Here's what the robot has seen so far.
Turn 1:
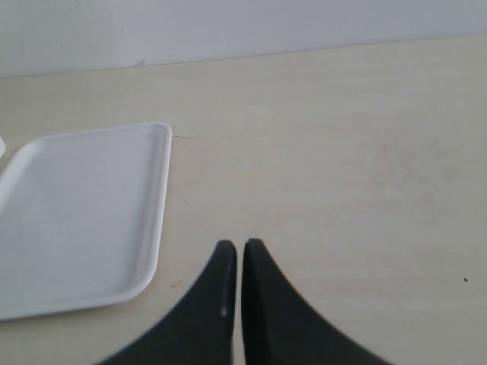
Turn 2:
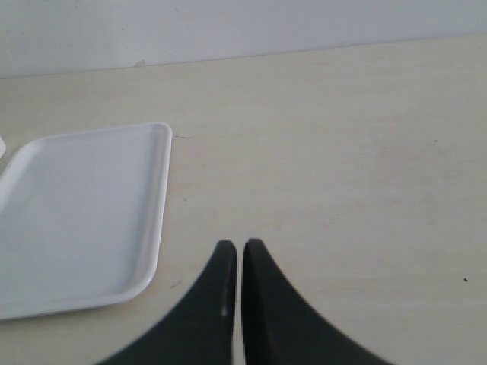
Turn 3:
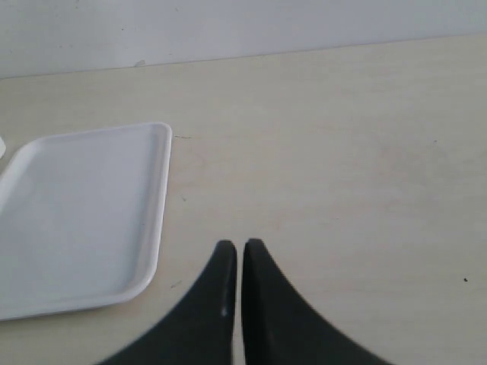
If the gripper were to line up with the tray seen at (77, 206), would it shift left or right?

Left.

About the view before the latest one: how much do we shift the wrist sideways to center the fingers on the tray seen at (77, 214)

0.165m to the left.

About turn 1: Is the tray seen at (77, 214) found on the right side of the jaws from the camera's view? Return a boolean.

False

